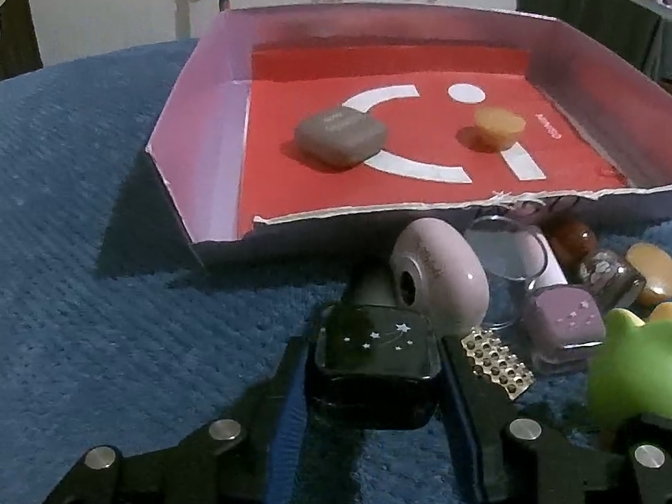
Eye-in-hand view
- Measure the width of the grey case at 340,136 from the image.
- ~5.4 cm
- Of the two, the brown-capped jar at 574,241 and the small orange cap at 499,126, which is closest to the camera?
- the brown-capped jar
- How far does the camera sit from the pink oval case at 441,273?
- ~15.0 cm
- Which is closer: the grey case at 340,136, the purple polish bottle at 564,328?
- the purple polish bottle
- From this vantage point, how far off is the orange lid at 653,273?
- ~18.6 cm
